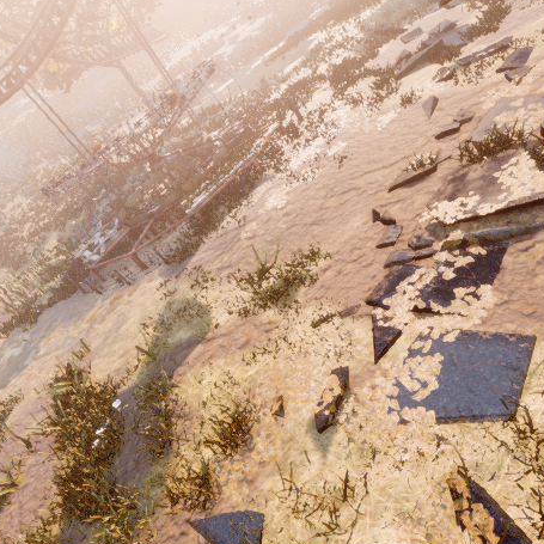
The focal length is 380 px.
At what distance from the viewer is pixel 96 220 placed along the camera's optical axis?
69.1 feet

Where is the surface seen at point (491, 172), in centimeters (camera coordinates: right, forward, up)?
(458, 824, 201)

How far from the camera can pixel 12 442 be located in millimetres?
10551

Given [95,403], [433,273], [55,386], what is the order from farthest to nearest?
1. [55,386]
2. [95,403]
3. [433,273]

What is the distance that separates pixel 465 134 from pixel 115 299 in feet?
42.6

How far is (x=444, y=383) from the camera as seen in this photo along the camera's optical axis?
5.40 metres

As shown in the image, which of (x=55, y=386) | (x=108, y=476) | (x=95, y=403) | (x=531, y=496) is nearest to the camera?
(x=531, y=496)

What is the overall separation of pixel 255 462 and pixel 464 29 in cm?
1793

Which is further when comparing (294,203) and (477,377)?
(294,203)

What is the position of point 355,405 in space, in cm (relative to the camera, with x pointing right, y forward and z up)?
(130, 576, -210)

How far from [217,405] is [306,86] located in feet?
67.4

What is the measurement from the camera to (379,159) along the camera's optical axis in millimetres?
11770

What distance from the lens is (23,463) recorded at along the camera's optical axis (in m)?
9.43

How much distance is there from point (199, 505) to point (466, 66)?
14979 millimetres

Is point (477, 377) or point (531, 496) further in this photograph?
point (477, 377)

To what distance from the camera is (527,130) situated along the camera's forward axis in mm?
8865

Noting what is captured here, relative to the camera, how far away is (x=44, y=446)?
9.47m

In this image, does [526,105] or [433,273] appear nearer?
[433,273]

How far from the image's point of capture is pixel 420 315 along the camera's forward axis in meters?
6.61

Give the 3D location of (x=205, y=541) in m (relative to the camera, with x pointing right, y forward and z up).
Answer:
(-0.98, 5.22, -3.95)

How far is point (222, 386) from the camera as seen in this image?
7545 millimetres

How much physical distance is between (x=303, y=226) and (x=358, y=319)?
15.0 ft

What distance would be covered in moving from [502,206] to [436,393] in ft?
12.6
